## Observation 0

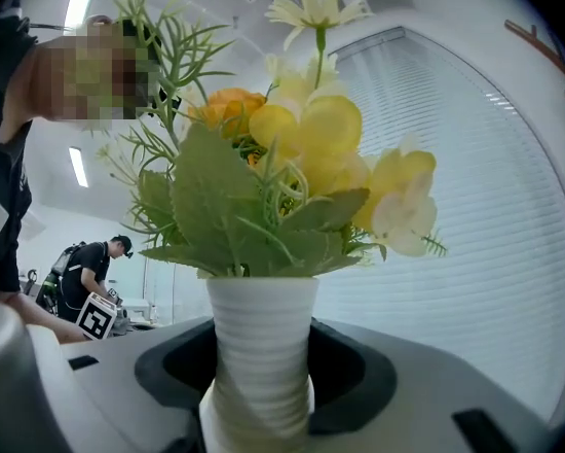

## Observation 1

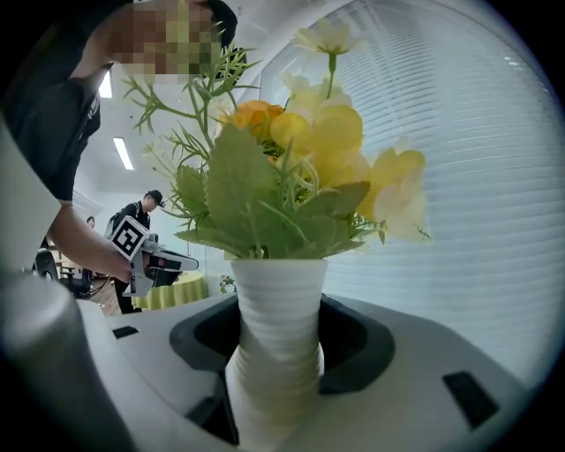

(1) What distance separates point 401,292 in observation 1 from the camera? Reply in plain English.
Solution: Point 401,292 in observation 1 sits about 190 mm away.
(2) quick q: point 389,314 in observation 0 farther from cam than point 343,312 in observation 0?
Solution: No
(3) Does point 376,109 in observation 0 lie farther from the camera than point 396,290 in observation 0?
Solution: Yes
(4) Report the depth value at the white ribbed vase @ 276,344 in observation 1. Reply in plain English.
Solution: I'd estimate 70 mm.
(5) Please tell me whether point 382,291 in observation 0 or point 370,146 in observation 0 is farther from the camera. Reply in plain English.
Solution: Probably point 370,146 in observation 0.
